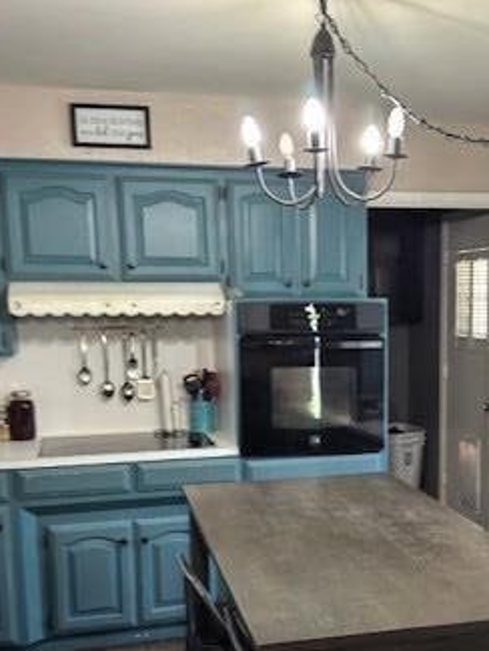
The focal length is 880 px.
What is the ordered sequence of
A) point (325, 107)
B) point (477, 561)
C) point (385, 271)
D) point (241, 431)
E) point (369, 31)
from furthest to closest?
point (385, 271)
point (241, 431)
point (369, 31)
point (325, 107)
point (477, 561)

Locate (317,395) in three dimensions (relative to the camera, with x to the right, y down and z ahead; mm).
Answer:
(333, 320, 3970)

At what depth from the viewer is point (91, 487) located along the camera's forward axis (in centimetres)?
374

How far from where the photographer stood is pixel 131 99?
417 cm

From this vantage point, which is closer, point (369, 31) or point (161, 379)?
point (369, 31)

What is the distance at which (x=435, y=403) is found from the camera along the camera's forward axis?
5.78m

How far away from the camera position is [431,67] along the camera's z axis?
357 cm

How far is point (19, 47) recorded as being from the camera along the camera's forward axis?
3448mm

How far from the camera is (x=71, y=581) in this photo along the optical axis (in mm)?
3736

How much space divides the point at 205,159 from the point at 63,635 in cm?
226

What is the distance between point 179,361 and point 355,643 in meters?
2.90

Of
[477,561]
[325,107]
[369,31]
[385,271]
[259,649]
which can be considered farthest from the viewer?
[385,271]

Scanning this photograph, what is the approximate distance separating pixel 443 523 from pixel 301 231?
6.79 ft

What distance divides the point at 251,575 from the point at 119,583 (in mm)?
1946

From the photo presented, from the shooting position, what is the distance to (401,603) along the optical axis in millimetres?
1758

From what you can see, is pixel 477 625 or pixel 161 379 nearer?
pixel 477 625

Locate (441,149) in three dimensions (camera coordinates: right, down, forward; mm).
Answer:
(1026, -905, 4615)

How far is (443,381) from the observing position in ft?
18.6

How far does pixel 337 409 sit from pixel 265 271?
28.7 inches

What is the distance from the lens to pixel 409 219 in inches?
233

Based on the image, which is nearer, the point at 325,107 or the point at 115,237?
the point at 325,107

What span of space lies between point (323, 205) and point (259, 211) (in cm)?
31

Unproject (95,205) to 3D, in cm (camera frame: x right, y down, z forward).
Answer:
(-65, -51, 403)
